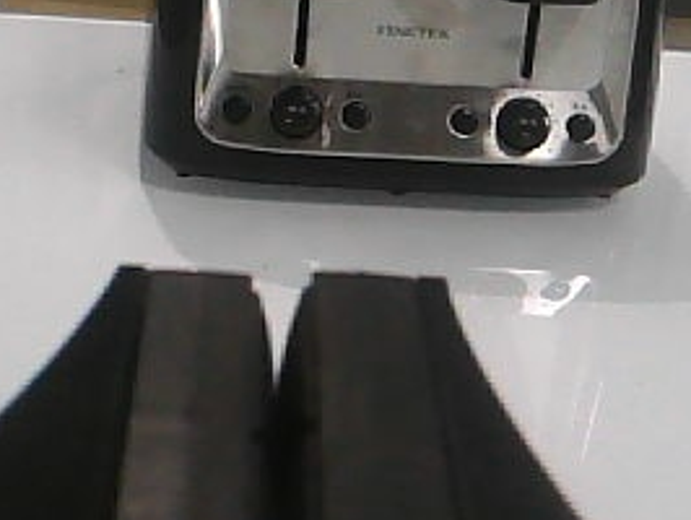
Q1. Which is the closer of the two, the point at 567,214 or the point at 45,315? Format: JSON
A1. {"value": "point at 45,315"}

